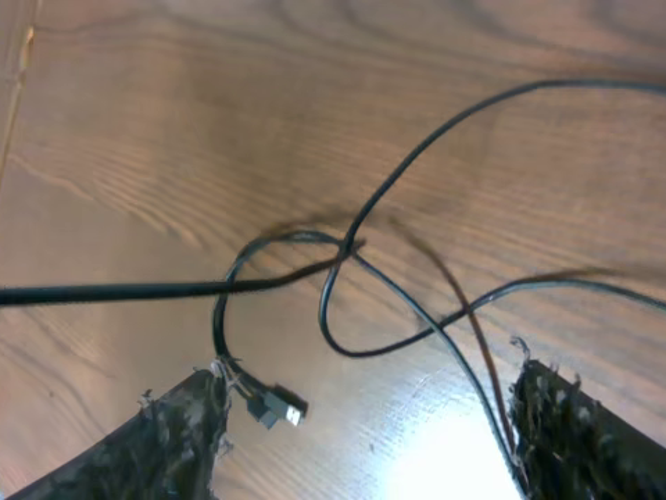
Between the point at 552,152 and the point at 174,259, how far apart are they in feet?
1.243

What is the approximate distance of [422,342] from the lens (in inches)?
12.68

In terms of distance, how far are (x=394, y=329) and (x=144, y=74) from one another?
43.7cm

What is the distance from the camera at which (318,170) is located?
387 mm

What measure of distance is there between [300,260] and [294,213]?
4.2 cm

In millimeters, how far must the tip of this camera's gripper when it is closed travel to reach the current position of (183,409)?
34

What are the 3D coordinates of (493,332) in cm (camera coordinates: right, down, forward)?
(10.7, 5.5, 29.4)

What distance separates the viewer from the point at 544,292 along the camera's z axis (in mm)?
278

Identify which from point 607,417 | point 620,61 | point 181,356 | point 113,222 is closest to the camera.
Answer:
point 607,417

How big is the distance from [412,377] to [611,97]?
22.4cm

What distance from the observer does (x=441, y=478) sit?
30.6cm

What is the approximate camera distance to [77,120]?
0.631 m

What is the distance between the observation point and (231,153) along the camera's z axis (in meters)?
0.451

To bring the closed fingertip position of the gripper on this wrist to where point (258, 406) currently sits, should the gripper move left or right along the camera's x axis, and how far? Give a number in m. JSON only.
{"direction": "left", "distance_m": 0.069}

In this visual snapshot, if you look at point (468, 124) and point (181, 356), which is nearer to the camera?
point (468, 124)

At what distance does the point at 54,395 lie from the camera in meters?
0.607

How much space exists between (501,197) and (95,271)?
0.497 m

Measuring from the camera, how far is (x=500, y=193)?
298 mm

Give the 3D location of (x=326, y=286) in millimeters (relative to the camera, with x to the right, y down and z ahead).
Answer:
(-4, 30, 371)

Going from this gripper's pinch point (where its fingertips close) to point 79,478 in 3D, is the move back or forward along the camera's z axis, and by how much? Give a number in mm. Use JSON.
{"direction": "back", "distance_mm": 36}

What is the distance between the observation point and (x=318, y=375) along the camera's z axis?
371 mm

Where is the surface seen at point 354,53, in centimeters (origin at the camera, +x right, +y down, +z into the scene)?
(1.9, -16.5, 37.5)

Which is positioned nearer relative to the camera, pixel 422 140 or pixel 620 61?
pixel 620 61

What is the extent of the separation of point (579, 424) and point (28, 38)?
0.920m

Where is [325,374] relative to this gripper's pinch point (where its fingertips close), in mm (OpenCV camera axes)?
(-10, 67, 273)

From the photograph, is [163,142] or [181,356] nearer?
[181,356]

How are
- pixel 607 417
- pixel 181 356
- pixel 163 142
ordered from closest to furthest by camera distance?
pixel 607 417 < pixel 181 356 < pixel 163 142
